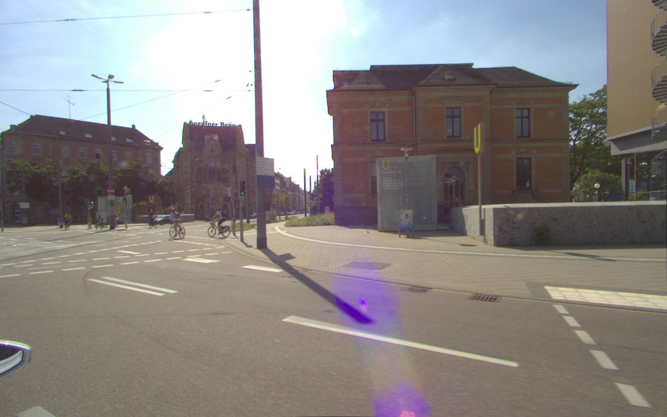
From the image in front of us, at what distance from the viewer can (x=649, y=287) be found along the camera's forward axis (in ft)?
21.4

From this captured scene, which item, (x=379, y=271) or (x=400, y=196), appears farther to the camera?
(x=400, y=196)

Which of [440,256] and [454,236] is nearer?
[440,256]

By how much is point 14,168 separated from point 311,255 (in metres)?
63.4

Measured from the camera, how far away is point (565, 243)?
464 inches

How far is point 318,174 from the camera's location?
2891 inches

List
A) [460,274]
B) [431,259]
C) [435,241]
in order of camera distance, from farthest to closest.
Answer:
[435,241] > [431,259] > [460,274]

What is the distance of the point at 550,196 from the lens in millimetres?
28812

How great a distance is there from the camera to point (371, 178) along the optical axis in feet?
95.3

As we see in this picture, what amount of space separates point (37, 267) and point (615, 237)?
59.3 feet

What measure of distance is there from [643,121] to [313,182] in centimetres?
5381

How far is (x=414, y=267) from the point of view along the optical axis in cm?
925

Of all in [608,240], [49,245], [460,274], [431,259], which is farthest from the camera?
[49,245]

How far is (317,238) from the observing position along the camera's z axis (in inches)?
695

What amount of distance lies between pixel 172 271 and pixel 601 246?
13.5 m

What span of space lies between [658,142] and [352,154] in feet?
87.4

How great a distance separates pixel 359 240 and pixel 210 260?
677 centimetres

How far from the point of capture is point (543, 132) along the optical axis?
28776 millimetres

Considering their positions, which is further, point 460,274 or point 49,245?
point 49,245

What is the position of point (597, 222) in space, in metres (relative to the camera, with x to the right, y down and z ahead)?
(9.00, 0.25, 11.64)

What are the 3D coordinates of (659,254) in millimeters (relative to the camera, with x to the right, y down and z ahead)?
(9110, 1059, 9535)

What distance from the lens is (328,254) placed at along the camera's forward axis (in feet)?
39.1

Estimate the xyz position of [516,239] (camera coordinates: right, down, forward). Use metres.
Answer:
(6.42, 0.84, 12.03)
